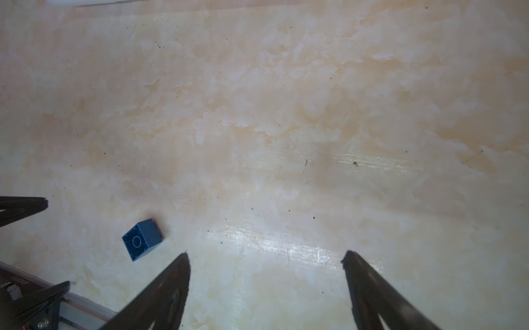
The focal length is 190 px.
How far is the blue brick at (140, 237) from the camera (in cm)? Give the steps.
True span ~ 3.6 cm
Edge pixels: (135, 225), (148, 252)
Span in the image = sqrt((148 - 135)**2 + (252 - 225)**2) = 30 px
Depth = focal length * true span / span in the image = 190 * 3.6 / 30 = 22.8 cm
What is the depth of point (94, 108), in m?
0.277
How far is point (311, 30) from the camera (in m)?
0.188
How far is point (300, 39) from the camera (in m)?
0.191
